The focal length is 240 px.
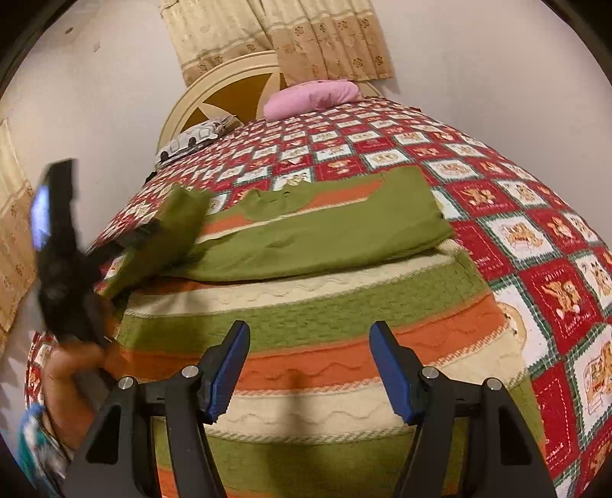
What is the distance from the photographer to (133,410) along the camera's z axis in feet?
0.160

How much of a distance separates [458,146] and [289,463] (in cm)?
57.6

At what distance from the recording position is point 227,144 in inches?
39.28

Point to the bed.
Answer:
(535, 237)

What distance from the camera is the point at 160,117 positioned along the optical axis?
4.449 ft

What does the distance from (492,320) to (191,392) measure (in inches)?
7.26

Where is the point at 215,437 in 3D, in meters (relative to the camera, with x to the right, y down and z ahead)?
(-0.068, 0.127, 0.127)

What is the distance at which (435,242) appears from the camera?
7.52 inches

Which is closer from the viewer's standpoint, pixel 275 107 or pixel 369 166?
pixel 369 166

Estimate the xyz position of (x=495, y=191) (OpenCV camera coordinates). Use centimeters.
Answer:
(27.3, -10.5, 25.0)

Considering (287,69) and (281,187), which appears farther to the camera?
(287,69)

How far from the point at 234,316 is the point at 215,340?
2.9 cm

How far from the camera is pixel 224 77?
1.200 meters

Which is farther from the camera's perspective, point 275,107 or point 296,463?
point 275,107

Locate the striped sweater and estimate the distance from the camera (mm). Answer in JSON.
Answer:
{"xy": [306, 329], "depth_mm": 181}

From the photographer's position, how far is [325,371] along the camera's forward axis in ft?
0.495

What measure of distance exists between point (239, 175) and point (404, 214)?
1.452 feet

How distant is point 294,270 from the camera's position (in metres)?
0.229

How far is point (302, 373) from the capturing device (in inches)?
6.06
